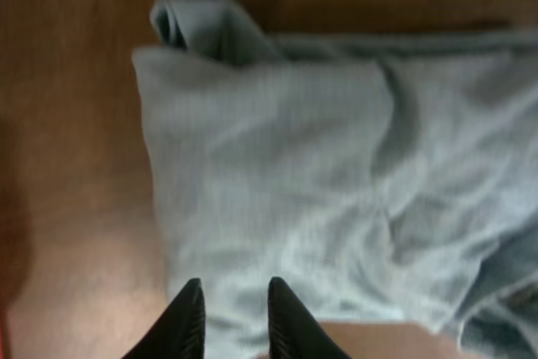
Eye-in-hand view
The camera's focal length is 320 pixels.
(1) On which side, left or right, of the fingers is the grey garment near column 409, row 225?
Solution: Right!
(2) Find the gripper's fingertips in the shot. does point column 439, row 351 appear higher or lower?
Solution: Lower
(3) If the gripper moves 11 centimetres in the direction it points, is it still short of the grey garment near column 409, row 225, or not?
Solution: No
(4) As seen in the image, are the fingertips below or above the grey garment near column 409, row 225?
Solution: Below
